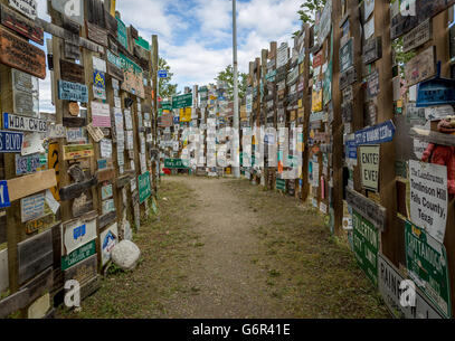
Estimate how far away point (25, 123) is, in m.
2.406
